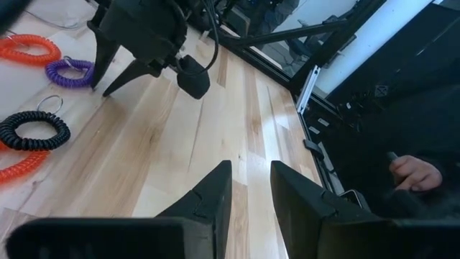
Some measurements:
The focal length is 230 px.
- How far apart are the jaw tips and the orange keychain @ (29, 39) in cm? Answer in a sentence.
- The gap from the gripper tips to the orange keychain @ (29, 39) is around 31.2cm.
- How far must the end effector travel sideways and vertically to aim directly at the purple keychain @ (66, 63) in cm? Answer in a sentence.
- To point right at the purple keychain @ (66, 63), I need to shift 20.8cm left and 3.8cm up.
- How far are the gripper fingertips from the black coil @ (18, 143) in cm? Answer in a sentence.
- Measured at the fingertips, my distance to the black coil is 18.8cm.
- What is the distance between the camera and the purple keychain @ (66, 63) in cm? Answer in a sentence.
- The purple keychain @ (66, 63) is at a depth of 27.5cm.
